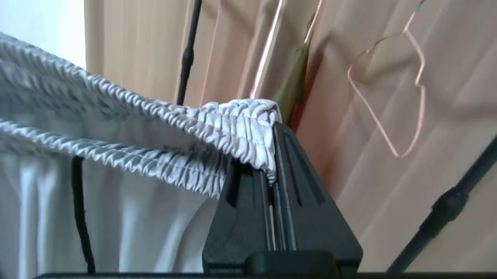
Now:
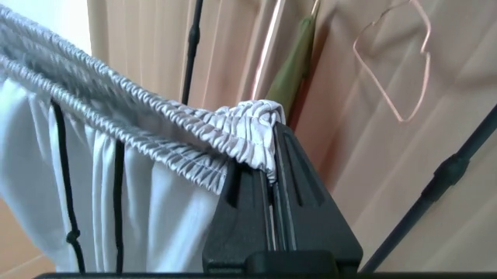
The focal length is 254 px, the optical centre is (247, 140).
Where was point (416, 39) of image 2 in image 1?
[410, 68]
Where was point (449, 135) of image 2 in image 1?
[446, 166]
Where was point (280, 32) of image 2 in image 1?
[274, 57]
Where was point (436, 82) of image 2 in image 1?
[431, 112]
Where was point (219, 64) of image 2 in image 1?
[212, 87]
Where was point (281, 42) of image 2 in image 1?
[275, 66]
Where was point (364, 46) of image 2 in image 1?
[358, 72]
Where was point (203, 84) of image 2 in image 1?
[196, 106]
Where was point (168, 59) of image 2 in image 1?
[162, 79]
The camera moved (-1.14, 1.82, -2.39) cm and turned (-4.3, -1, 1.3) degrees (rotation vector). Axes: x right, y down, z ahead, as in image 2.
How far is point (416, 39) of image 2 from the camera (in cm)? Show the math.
Match in image 1: (410, 68)
Lens distortion: small
Corrected for the turn = (410, 68) rotated by (4.3, 1, -1.3) degrees = (419, 42)
Parallax in x = 419 - 416 = 3 px, too small to triangulate
Estimated depth: about 56.5 cm
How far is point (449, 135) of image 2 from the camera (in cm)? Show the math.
Match in image 1: (446, 166)
Lens distortion: small
Corrected for the turn = (446, 166) rotated by (4.3, 1, -1.3) degrees = (453, 142)
Parallax in y = 142 - 135 = 7 px, too small to triangulate
Estimated depth: about 58.5 cm
